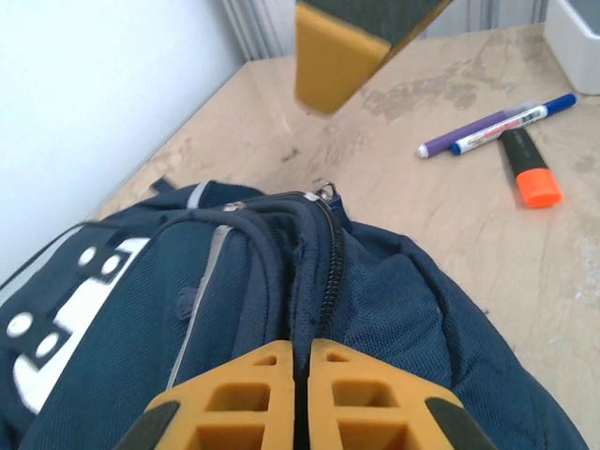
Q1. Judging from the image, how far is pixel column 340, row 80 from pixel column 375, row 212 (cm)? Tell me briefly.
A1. A string stretched from pixel column 340, row 80 to pixel column 375, row 212 would measure 23.8cm.

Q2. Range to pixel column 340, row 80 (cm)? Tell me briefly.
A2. Pixel column 340, row 80 has a depth from the camera of 13.6cm.

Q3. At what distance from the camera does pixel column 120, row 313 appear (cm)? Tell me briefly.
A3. From the lens, pixel column 120, row 313 is about 18.2cm away.

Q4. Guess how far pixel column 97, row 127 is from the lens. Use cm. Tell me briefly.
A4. From the lens, pixel column 97, row 127 is about 58.9cm away.

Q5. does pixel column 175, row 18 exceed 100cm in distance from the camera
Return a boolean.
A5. False

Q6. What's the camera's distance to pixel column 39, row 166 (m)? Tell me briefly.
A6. The range from the camera to pixel column 39, row 166 is 0.523m.

